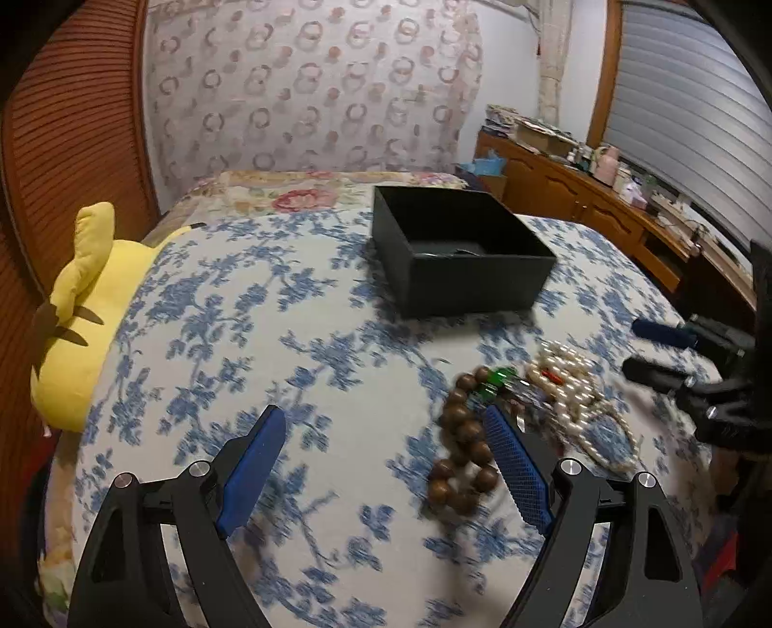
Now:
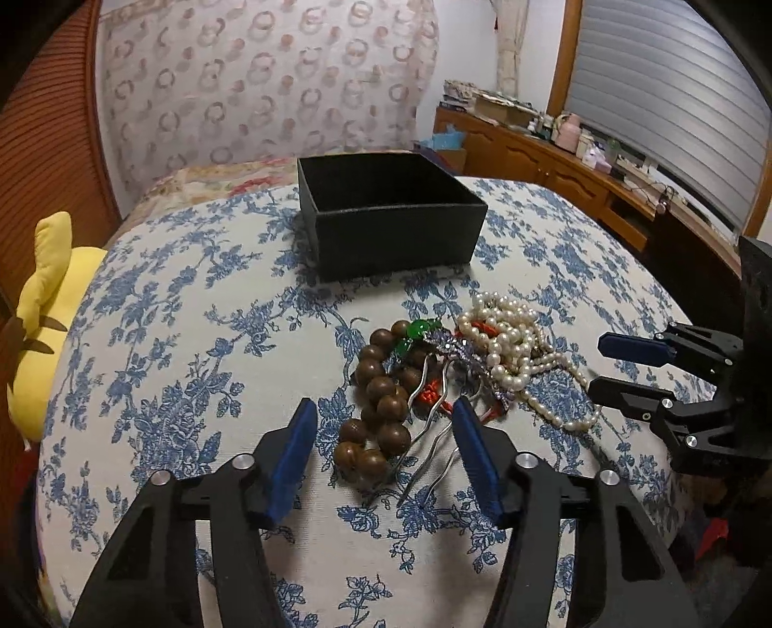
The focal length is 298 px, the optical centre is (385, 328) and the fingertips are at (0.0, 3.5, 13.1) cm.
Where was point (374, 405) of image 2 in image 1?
[463, 448]
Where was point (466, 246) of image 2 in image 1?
[533, 294]
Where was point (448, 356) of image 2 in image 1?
[523, 403]
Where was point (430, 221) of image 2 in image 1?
[510, 271]
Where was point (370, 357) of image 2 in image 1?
[458, 401]
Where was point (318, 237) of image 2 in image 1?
[410, 278]
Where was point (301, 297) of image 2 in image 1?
[383, 333]
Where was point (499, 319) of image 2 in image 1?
[562, 368]
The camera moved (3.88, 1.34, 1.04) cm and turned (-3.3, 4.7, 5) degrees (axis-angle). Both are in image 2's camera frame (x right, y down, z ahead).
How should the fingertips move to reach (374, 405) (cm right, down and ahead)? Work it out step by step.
Match in image 1: (463, 448)
Lens distortion: too large to triangulate
Estimated depth ≈ 13.6 cm
Right of the camera = (x - centre x) × depth / focal length = (374 - 385) × 13.6 / 298 = -0.5 cm
Down from the camera = (y - centre y) × depth / focal length = (405 - 328) × 13.6 / 298 = 3.5 cm
Offset = (right, down, depth) - fingertips = (-0.5, 3.5, 13.6) - (0.0, 3.5, 13.1) = (-0.5, 0.0, 0.5) cm
Is that point where the fingertips would close? yes
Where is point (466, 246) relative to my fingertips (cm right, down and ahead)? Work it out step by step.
Match in image 1: (533, 294)
Lens distortion: too large to triangulate
Estimated depth ≈ 22.7 cm
Right of the camera ≈ 6.5 cm
Down from the camera ≈ -6.6 cm
Offset = (right, down, depth) - fingertips = (6.5, -6.6, 22.7) - (0.0, 3.5, 13.1) = (6.5, -10.1, 9.6) cm
Is that point where the fingertips would close? no
